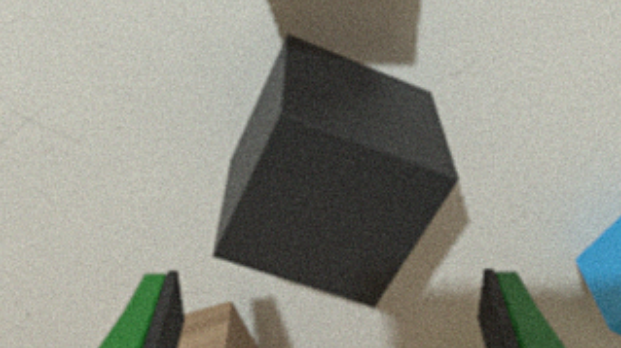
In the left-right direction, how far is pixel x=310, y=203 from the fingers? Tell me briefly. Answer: 0.005 metres to the left, approximately.
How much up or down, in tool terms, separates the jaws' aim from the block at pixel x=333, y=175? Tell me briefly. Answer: 0.023 metres up in the wrist view.
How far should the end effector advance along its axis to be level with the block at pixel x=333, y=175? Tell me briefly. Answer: 0.012 metres forward.
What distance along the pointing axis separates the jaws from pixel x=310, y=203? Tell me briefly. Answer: 0.012 metres forward.
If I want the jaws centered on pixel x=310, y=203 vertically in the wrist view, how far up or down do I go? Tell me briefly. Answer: 0.016 metres up relative to the gripper axis.
